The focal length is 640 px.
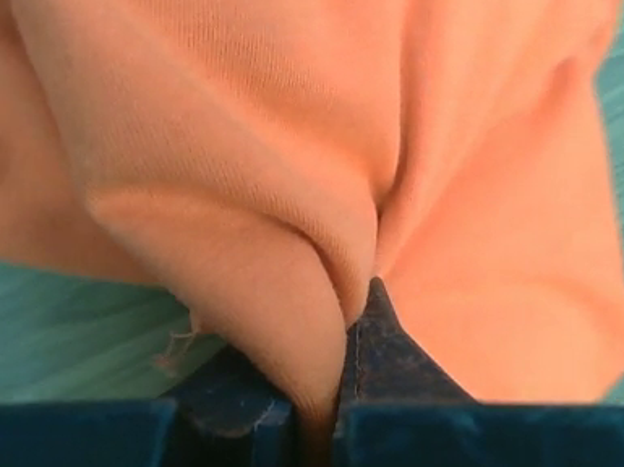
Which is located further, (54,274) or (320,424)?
(54,274)

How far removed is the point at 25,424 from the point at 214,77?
76 millimetres

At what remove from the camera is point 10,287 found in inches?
6.47

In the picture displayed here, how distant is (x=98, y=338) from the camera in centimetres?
17.7

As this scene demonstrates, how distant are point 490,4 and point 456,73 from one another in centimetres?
2.3

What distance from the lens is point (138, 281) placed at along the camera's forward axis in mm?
175

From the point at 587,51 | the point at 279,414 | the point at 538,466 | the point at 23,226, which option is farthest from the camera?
the point at 587,51

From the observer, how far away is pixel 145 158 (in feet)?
0.29

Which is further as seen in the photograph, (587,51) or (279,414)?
(587,51)

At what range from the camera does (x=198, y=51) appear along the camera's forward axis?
10.2 cm

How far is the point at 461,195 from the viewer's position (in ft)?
0.62

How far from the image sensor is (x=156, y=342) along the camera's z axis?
18.5 cm

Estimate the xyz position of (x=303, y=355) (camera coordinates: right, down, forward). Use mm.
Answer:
(-1, 16, 82)

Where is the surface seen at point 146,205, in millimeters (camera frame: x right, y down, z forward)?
(-23, -4, 89)

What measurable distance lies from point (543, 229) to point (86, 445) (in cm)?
18.7

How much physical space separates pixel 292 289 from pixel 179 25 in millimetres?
47

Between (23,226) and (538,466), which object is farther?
(23,226)

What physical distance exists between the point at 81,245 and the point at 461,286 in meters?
0.11

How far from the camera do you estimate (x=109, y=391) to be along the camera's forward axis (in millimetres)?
182

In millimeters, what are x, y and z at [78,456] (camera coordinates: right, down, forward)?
(-12, 12, 34)

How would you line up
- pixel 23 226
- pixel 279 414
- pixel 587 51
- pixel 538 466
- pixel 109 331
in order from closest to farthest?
1. pixel 538 466
2. pixel 279 414
3. pixel 23 226
4. pixel 109 331
5. pixel 587 51

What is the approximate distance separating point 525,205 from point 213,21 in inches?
5.02

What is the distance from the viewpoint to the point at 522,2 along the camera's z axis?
16.4cm
